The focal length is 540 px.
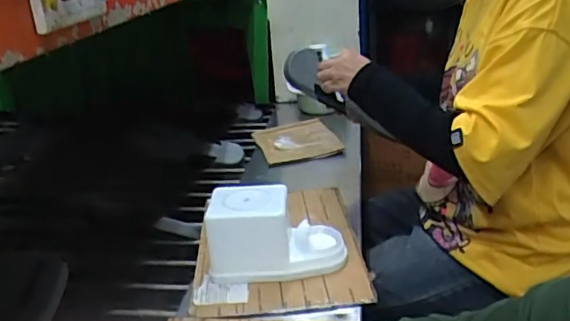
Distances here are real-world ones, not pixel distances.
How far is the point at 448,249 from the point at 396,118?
0.943 feet

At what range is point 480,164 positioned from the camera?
730 mm

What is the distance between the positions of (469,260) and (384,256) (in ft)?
0.468

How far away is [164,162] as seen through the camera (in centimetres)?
129.1

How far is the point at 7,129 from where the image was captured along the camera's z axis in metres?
1.785

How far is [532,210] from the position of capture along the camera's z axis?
84.2 cm

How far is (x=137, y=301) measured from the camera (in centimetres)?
81.6

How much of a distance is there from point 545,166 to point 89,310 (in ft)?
2.316

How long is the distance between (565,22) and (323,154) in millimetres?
577

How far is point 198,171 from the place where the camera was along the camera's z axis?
1278mm

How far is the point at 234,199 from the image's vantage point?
30.62 inches

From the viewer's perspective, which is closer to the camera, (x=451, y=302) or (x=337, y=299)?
(x=337, y=299)

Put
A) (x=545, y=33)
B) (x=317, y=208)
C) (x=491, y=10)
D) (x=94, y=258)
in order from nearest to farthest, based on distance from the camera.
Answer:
(x=545, y=33)
(x=491, y=10)
(x=94, y=258)
(x=317, y=208)

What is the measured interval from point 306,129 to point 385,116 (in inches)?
22.05

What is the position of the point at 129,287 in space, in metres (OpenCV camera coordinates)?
(-0.239, 0.195, 0.831)

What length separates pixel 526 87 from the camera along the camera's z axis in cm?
70.6

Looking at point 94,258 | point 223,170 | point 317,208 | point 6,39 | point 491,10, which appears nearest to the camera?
point 6,39

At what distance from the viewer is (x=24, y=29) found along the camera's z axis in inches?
17.25

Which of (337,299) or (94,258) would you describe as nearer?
(337,299)

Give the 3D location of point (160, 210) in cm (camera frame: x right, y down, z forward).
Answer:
(-25.2, 10.0, 109.8)

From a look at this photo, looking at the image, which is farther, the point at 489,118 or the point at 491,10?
the point at 491,10

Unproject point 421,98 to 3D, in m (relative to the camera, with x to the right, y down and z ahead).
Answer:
(0.200, -0.090, 0.802)

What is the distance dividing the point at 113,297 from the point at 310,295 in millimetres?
301
